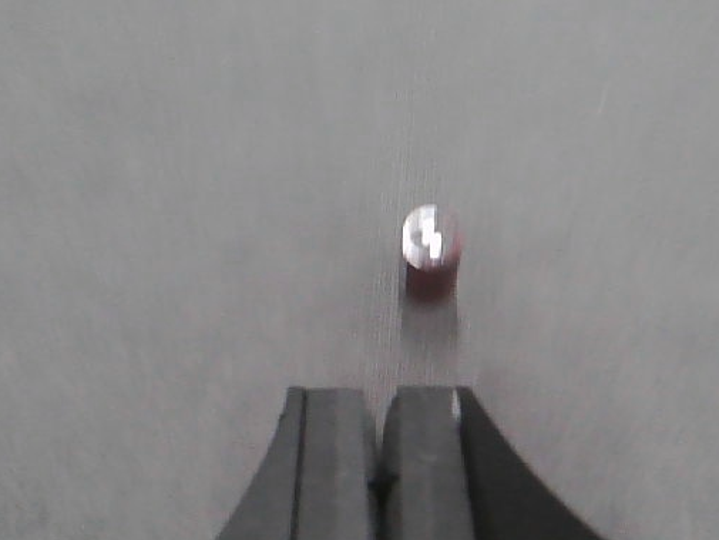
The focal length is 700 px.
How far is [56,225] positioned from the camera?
41.6cm

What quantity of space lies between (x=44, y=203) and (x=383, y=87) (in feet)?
0.762

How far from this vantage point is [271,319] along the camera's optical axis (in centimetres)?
37.8

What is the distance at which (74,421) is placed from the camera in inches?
13.52

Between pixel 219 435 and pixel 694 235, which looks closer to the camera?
pixel 219 435

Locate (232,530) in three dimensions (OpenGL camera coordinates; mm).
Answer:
(-15, -31, -85)

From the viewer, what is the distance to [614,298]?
38.0cm

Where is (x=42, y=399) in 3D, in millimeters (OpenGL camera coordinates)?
(-154, -63, -351)

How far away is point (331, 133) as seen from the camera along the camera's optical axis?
46.5cm

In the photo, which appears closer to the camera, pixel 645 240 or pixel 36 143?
pixel 645 240

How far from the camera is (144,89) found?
48.9 centimetres

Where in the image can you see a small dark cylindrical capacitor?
(427, 252)

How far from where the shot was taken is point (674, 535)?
310 mm

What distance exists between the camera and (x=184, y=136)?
46.1 cm

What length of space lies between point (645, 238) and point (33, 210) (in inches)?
14.10

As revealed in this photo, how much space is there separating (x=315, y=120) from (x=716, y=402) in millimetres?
293

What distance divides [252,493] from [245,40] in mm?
481

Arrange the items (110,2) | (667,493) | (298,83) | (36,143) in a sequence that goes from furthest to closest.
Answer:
(110,2) > (298,83) > (36,143) > (667,493)
